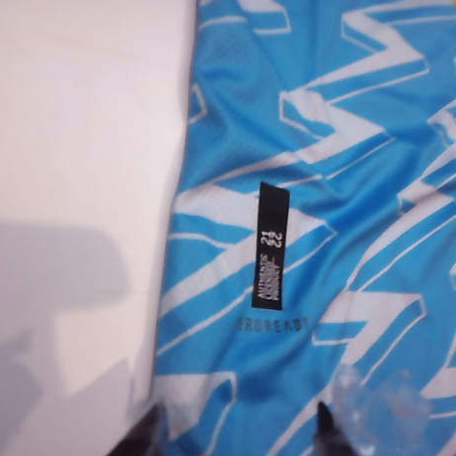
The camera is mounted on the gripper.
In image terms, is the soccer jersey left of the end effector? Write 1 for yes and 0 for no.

0

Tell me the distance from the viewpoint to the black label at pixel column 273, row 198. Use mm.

About 199 mm

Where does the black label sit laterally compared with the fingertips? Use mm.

3 mm right

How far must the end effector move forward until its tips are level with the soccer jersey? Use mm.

About 155 mm

